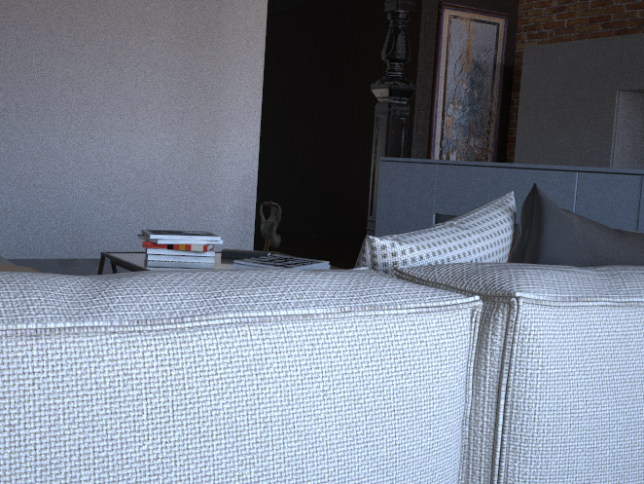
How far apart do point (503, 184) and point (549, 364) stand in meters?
2.91

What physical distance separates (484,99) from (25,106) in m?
4.10

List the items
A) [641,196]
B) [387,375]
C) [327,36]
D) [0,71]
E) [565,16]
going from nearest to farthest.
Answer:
1. [387,375]
2. [641,196]
3. [0,71]
4. [565,16]
5. [327,36]

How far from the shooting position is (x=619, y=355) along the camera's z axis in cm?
124

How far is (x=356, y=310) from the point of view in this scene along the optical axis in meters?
1.02

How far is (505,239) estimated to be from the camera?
5.32ft

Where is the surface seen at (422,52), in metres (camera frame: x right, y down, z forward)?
(0.87, -1.64, 7.51)

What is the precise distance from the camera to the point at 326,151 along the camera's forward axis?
28.6ft

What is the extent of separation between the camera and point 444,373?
108 centimetres

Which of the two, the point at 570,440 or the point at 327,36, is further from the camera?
the point at 327,36

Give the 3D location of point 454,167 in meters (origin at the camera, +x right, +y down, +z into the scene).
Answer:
(0.65, -0.36, 4.27)

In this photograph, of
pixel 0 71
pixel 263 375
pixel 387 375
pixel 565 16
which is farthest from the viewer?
pixel 565 16

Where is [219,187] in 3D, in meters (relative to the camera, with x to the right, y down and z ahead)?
(-0.79, -0.42, 6.62)

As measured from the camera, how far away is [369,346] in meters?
1.02

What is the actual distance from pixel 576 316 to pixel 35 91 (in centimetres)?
524

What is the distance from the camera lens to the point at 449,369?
42.6 inches

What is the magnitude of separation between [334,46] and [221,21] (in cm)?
233

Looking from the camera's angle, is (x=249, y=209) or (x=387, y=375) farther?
(x=249, y=209)

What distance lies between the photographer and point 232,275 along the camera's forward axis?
105 centimetres

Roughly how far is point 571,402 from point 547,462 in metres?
0.09

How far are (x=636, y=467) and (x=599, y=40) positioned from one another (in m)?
5.68

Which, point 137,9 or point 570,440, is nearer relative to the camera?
point 570,440

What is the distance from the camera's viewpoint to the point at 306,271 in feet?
3.62
